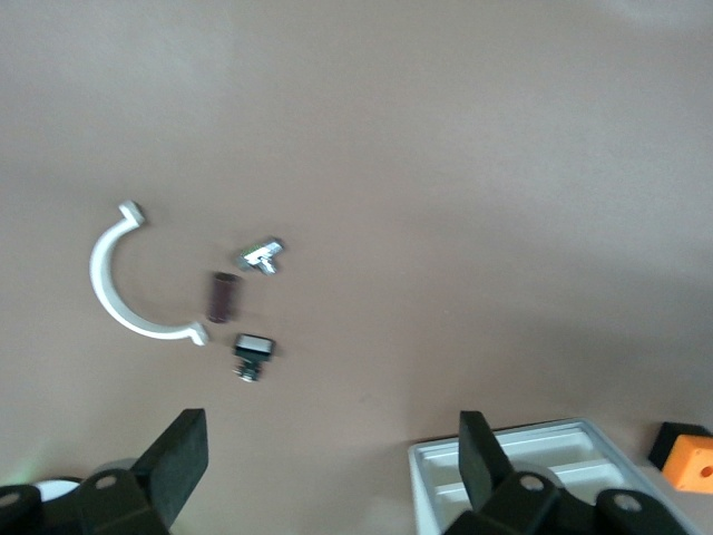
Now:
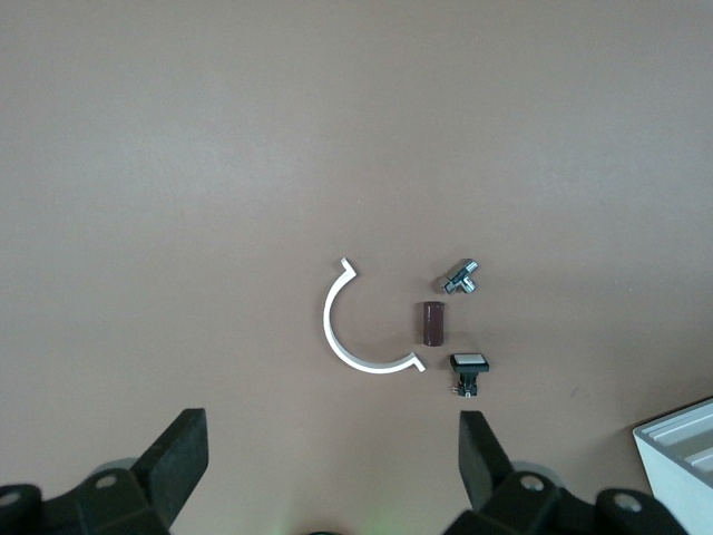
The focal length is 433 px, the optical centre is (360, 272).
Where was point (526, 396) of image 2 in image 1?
[313, 392]
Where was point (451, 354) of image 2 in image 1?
[239, 334]
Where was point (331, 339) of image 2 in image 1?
[101, 289]
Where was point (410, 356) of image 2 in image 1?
[191, 325]
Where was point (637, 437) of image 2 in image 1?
[412, 454]
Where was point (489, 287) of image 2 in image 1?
[294, 272]
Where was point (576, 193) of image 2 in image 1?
[412, 196]
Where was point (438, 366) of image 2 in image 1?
[223, 342]
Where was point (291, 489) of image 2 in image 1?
[42, 432]
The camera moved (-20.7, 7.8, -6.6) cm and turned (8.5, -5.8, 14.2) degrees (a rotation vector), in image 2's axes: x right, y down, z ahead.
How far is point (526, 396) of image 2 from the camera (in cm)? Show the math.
Match in image 1: (313, 392)
Lens distortion: small
Corrected for the turn = (313, 392) rotated by (-8.5, 5.8, -14.2) degrees = (396, 467)
Disparity in x = 396 − 526 = -130 px
Pixels from centre = 396 − 360 = 36 px
Depth = (focal length × move right − pixels from centre × move ahead) / disparity = (433 × (-20.7) − 36 × (-6.6)) / (-130) = (-8963.1 − (-237.6)) / (-130) = -8725.5 / (-130) = 67.1 cm
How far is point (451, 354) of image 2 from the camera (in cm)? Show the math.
Match in image 1: (239, 334)
Lens distortion: small
Corrected for the turn = (239, 334) rotated by (-8.5, 5.8, -14.2) degrees = (308, 422)
Disparity in x = 308 − 451 = -143 px
Pixels from centre = 308 − 360 = -52 px
Depth = (focal length × move right − pixels from centre × move ahead) / disparity = (433 × (-20.7) − (-52) × (-6.6)) / (-143) = (-8963.1 − 343.2) / (-143) = -9306.3 / (-143) = 65.1 cm
